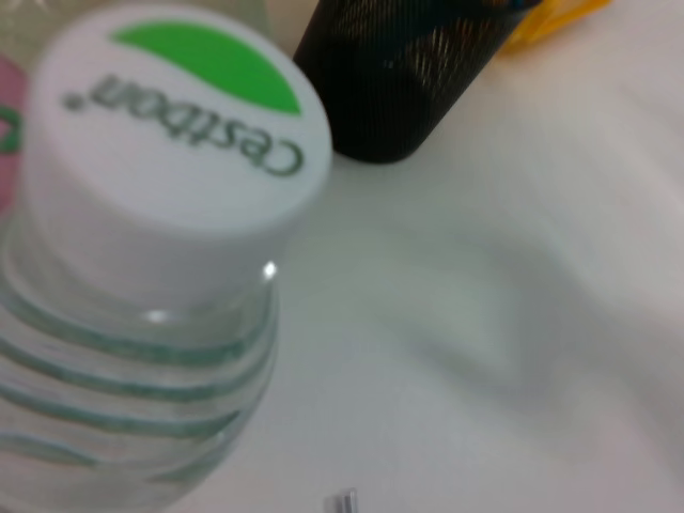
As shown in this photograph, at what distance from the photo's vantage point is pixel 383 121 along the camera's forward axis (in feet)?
0.984

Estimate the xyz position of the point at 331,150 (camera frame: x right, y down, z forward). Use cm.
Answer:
(-0.1, -5.4, 31.8)

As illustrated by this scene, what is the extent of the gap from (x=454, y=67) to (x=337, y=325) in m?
0.119

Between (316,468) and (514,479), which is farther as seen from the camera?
(514,479)

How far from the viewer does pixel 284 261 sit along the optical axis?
275 mm

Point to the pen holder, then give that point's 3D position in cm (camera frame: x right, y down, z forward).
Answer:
[395, 75], at (2.6, -7.9, 27.9)

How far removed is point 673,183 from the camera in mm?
414

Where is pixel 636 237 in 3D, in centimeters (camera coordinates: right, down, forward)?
(17.1, -1.2, 37.3)

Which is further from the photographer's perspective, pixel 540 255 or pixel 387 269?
pixel 540 255

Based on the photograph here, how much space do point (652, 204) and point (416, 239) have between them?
176 millimetres

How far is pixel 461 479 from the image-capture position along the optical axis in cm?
25.9

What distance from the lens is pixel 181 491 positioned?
21.8 centimetres

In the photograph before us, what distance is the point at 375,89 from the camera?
0.286m

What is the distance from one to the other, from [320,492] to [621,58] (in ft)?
1.246

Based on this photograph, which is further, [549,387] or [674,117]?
[674,117]

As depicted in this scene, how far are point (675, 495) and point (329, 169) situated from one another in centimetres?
21.8

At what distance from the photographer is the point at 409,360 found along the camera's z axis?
0.904 feet

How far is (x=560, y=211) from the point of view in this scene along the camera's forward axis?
0.360m
